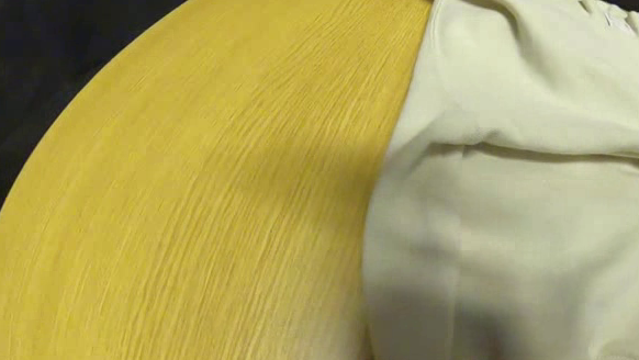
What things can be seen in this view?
A rounded yellowish wood-grain tabletop, a pale cream cloth item and a dark area beyond the table's edge.

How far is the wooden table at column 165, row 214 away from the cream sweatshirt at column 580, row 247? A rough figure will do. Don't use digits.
Twenty-four centimetres.

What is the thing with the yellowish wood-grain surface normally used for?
It looks like a tabletop, which is normally used for putting things on.

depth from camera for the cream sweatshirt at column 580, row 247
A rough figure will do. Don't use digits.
Fourteen centimetres.

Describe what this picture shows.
A pale cream piece of fabric, possibly a garment, lies over the right side of a yellowish wood-grain surface with a curved edge, against a dark background.

